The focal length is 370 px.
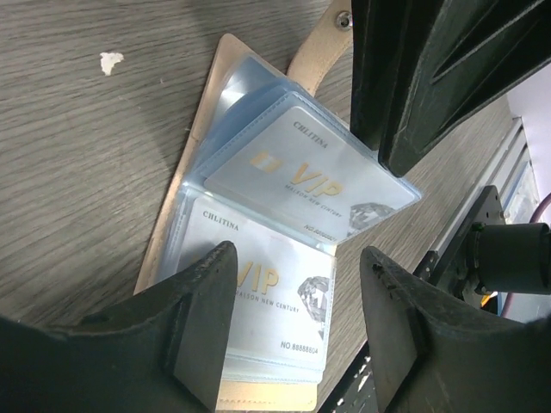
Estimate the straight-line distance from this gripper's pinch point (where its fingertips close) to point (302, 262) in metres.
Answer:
0.03

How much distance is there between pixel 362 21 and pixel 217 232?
0.10 metres

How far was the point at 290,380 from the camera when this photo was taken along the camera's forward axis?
17.1 cm

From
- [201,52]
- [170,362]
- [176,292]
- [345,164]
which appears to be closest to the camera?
[170,362]

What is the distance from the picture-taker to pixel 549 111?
499 millimetres

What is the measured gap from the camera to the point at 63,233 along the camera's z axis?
0.411 feet

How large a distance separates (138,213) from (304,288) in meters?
0.08

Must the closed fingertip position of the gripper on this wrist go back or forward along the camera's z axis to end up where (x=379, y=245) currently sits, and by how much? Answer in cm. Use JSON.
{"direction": "forward", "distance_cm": 9.8}

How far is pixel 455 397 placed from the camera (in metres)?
0.06

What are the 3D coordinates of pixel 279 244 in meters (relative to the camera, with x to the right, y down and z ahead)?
(0.002, 0.018, 0.171)

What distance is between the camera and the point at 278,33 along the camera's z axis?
7.87 inches

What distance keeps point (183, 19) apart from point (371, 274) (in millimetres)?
131

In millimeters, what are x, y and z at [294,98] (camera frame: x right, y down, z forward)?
(6, -35, 122)

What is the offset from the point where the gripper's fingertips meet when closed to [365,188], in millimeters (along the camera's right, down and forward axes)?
(30, -26, 7)

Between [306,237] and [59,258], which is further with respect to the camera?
[306,237]

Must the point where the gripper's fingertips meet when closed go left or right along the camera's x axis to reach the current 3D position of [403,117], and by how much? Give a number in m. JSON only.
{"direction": "right", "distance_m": 0.034}

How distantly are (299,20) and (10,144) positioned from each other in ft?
0.52

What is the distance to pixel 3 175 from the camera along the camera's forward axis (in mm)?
116

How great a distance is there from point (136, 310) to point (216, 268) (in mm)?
35

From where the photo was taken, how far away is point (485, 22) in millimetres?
111

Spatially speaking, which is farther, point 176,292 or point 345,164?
point 345,164

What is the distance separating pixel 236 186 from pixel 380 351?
0.268ft

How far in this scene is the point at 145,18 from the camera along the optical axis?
15.1cm

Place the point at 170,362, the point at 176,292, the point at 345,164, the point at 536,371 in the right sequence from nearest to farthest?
the point at 536,371 < the point at 170,362 < the point at 176,292 < the point at 345,164

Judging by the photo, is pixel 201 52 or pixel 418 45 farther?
pixel 201 52

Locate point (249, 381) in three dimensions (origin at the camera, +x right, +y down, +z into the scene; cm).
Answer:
(-1.1, 7.5, 16.0)

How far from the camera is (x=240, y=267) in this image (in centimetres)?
15.6
